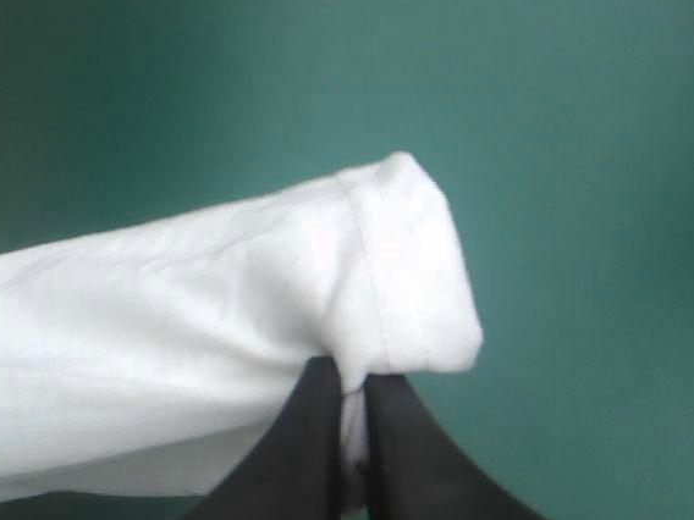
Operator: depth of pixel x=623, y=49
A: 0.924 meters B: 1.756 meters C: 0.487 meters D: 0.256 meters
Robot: C
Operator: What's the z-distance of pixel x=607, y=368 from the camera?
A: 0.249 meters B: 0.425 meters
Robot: B
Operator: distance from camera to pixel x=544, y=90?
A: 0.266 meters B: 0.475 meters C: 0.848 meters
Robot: B
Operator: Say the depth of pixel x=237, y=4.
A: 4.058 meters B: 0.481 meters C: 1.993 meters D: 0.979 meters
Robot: B
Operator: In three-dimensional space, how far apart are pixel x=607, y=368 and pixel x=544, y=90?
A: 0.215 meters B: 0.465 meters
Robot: A
